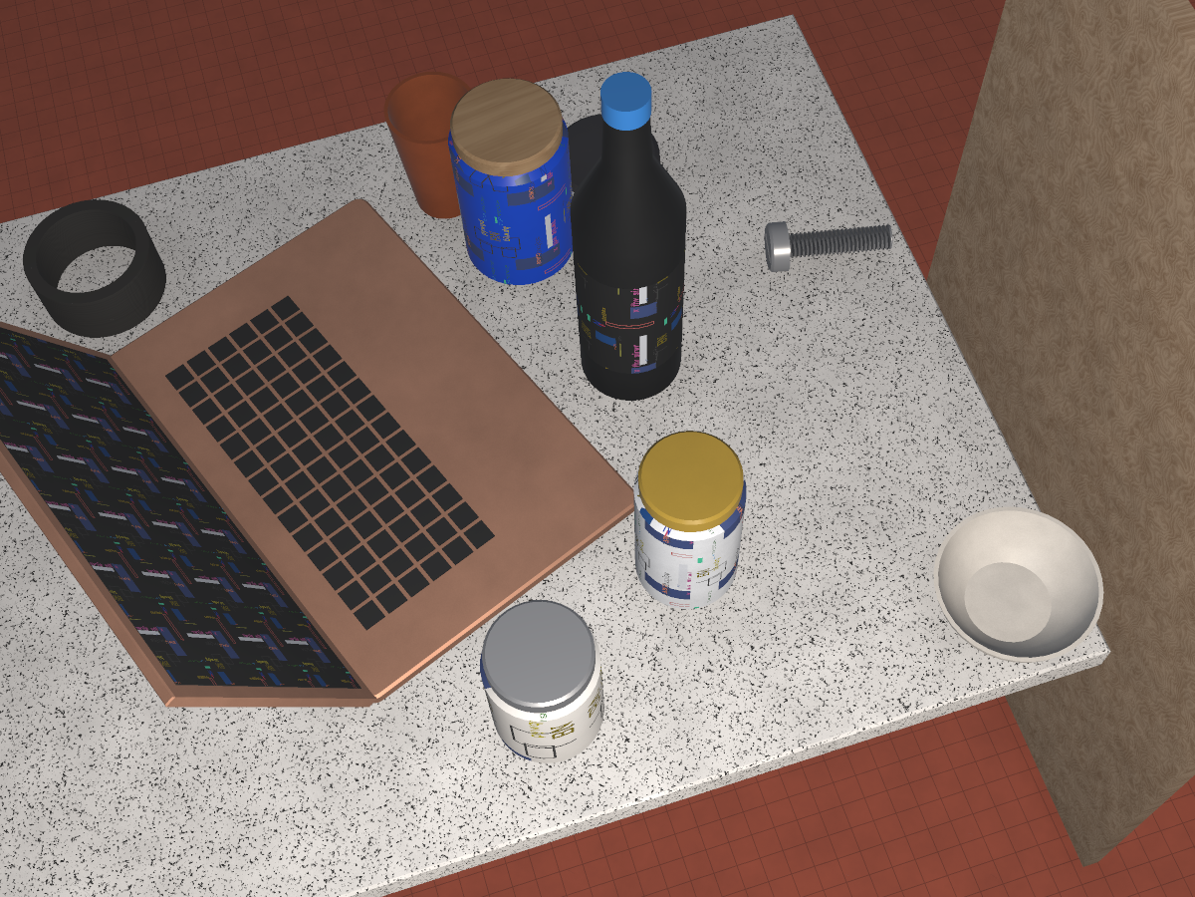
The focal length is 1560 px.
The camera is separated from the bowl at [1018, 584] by 108.3 cm.
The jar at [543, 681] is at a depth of 94.4 cm.
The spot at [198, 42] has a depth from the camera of 253.1 cm.
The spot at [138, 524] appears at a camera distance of 98.9 cm.
